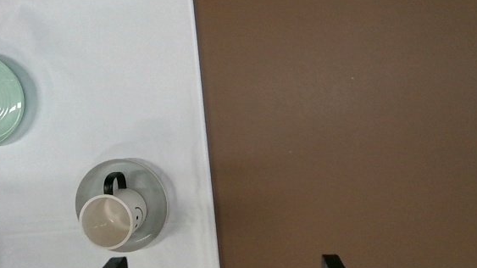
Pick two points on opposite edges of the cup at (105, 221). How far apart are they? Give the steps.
Physical span ≈ 11.2 cm
Endpoints: (90, 239), (133, 190)
Apparent span = √((133 − 90)² + (239 − 190)²) = 65 px
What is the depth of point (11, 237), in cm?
66.5
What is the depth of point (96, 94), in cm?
63.9
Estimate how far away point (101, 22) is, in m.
0.631
